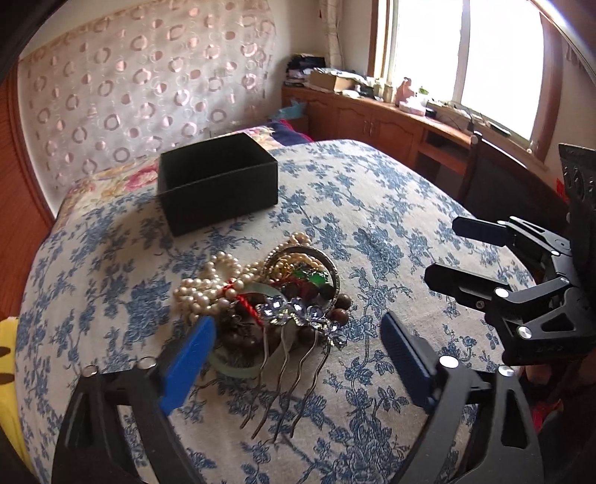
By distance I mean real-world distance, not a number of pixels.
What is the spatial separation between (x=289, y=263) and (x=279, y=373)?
9.1cm

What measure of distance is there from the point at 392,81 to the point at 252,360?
2.148 meters

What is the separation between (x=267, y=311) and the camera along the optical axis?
129mm

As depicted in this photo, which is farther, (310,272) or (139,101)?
(139,101)

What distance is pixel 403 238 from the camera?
23.6 centimetres

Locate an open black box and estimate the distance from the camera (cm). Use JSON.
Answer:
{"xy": [218, 182], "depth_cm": 20.6}

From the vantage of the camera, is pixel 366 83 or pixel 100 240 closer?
pixel 100 240

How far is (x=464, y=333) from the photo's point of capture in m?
0.156

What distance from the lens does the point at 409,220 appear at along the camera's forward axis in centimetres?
26.1

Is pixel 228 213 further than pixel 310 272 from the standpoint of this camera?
Yes

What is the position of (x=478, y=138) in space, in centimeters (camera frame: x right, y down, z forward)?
(57.3, -36.5, 48.7)

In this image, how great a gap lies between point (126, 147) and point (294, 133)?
143.9 cm

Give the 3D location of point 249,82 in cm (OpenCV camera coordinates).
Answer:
(-43.6, -153.6, 161.2)

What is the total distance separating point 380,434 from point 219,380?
0.375 feet

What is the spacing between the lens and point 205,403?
119 mm

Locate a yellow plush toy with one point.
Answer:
(8, 354)

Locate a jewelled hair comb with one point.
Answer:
(298,328)

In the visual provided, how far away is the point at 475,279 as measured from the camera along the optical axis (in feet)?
0.321

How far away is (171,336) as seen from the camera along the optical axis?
15.0cm

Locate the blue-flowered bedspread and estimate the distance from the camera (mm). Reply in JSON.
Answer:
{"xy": [373, 223], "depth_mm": 250}

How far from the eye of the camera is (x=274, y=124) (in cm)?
132.6
